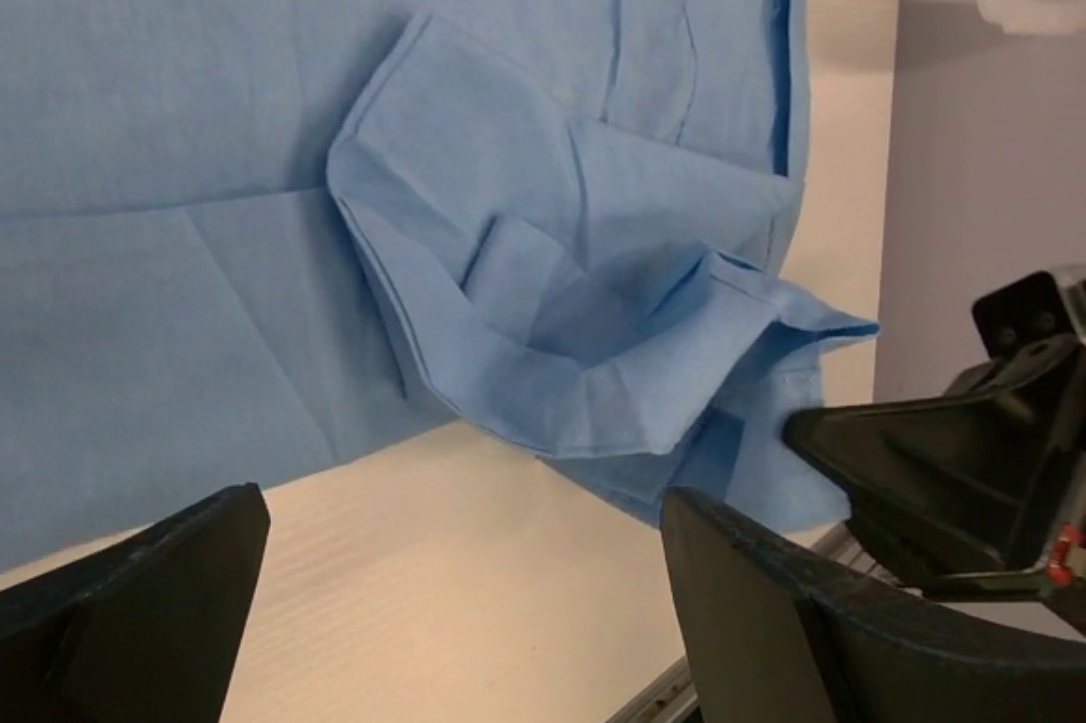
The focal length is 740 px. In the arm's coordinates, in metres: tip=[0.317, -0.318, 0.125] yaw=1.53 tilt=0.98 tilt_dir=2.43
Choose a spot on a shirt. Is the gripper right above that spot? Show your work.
Shirt: pixel (166, 224)
Where the gripper would land: (233, 428)
Gap right in the image: about -0.017 m
Gap up in the image: about 0.060 m
Image right, in the arm's axes = (cos(yaw), sin(yaw)) = (cos(1.53), sin(1.53)) = (0.041, 0.999)
Image up, in the arm's axes = (-sin(yaw), cos(yaw)) = (-0.999, 0.041)
Move = gap right * image right + gap up * image up = -0.017 * (0.041, 0.999) + 0.060 * (-0.999, 0.041) = (-0.061, -0.015) m
Goal = tip + move = (0.317, -0.318) + (-0.061, -0.015) = (0.256, -0.333) m
Distance to move = sqrt((-0.061)^2 + (-0.015)^2) = 0.063 m
Lined up (within 0.02 m)? 0.063 >= 0.02, so no
